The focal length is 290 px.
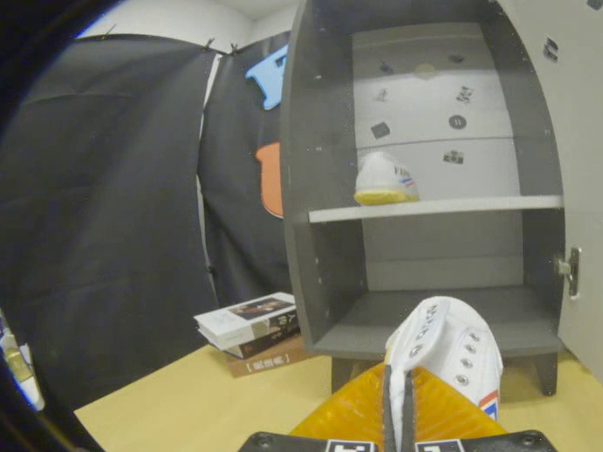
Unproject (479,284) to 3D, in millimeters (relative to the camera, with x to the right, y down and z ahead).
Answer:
(329, 123, 448)

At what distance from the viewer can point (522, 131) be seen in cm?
38.5

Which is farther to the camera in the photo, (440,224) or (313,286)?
(440,224)

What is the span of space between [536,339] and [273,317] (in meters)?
0.451

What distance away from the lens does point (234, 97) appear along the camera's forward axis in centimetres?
107.7

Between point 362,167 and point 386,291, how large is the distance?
1.000 ft

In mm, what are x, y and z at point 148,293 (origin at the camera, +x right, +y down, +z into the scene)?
(-536, 226, 845)

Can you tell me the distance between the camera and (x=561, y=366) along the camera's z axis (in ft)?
0.801

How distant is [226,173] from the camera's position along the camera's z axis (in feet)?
3.388

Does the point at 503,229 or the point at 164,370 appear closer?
the point at 503,229

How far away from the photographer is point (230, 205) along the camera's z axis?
3.348 ft

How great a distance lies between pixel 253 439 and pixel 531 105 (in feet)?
1.722

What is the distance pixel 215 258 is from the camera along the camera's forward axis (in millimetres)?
1069

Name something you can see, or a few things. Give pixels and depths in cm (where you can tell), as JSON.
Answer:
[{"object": "wooden tabletop", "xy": [191, 424], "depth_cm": 32.1}, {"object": "white lace-up shoe", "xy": [455, 347]}, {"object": "grey shoe cabinet", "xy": [322, 162], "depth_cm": 45.1}, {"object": "bottom shelf", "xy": [383, 324], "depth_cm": 37.2}, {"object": "hinge", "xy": [569, 270], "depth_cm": 18.9}]

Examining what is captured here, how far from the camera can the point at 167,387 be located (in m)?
0.454

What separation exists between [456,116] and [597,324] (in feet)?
1.775

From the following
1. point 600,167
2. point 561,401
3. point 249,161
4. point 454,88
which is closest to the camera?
point 600,167

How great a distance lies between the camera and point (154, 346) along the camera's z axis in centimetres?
80.5
